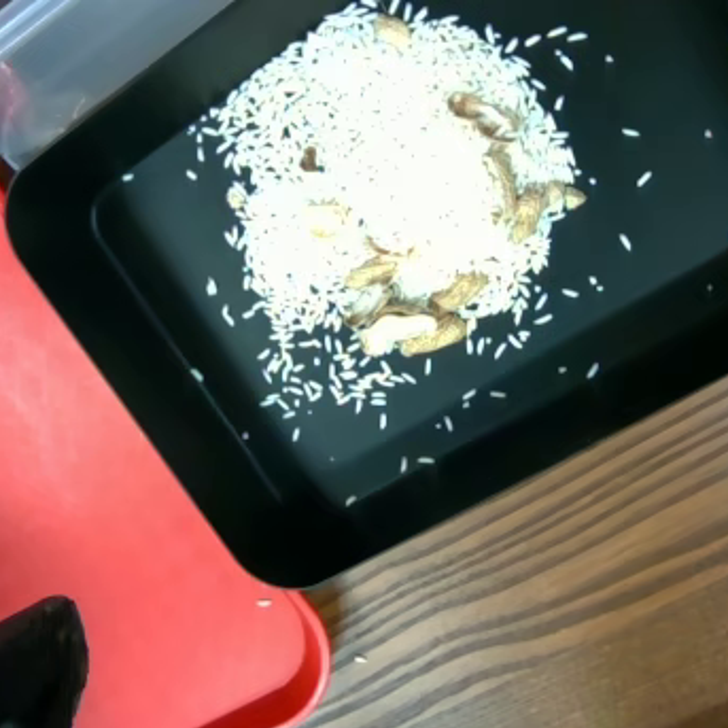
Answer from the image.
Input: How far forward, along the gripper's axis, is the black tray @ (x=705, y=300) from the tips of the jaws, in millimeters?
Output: Estimated 181 millimeters.
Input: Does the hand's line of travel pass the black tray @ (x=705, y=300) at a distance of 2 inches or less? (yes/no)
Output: No
